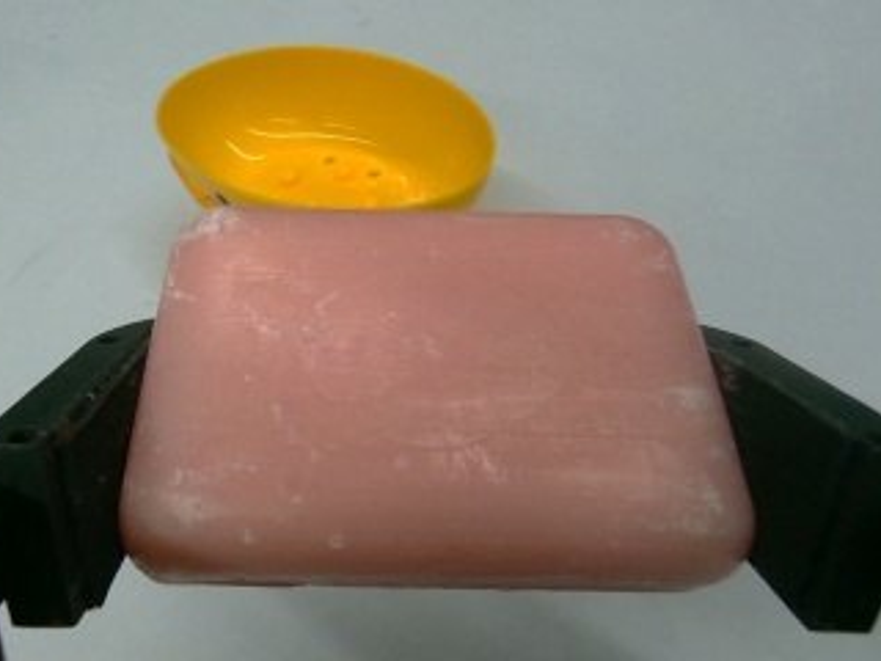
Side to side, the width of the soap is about 5 cm.
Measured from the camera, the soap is 7 cm away.
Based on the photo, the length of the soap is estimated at 7 cm.
